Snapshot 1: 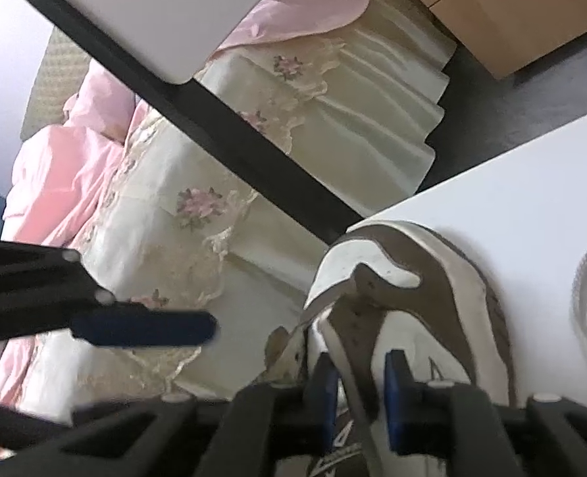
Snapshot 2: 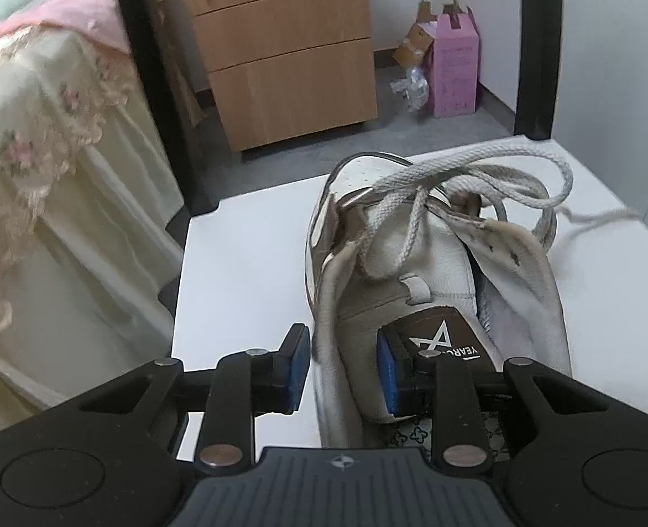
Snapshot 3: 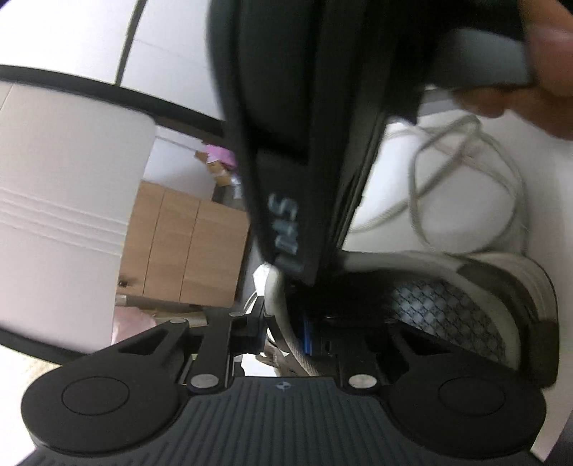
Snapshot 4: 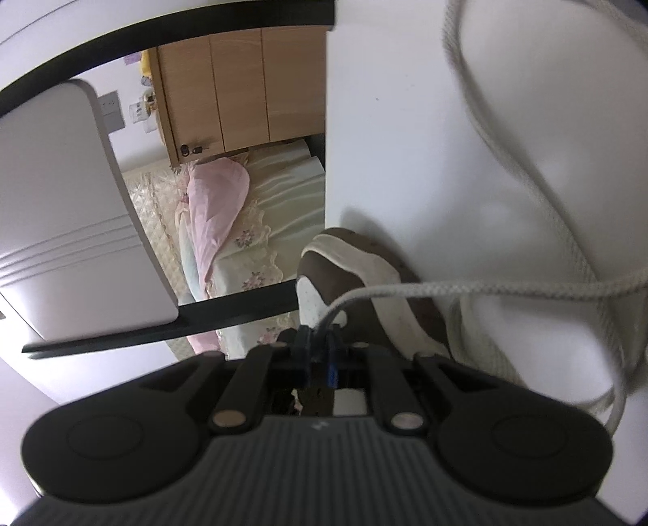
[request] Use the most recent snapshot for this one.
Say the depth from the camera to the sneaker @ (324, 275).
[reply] Estimated at 209 mm.
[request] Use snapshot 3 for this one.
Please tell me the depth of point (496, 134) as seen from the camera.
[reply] It's about 137 mm away.
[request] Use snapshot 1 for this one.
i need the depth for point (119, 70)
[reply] Depth: 360 mm.
